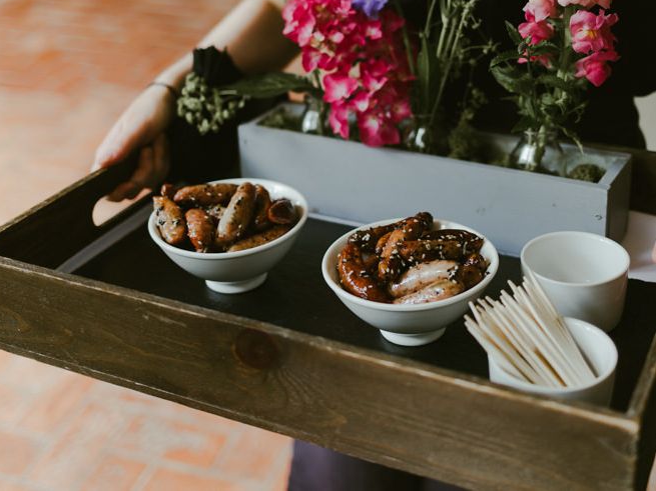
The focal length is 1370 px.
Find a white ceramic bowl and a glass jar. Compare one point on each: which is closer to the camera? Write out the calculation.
White ceramic bowl: pixel (408, 314), depth ≈ 96.7 cm
Glass jar: pixel (539, 152), depth ≈ 112.5 cm
Depths: 96.7 < 112.5
Closer to the camera: white ceramic bowl
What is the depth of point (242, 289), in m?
1.077
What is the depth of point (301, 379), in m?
0.946
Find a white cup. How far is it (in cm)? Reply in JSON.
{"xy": [591, 353], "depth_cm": 93.5}
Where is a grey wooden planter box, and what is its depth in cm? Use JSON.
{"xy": [440, 185], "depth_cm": 113.1}
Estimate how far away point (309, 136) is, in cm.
119.5
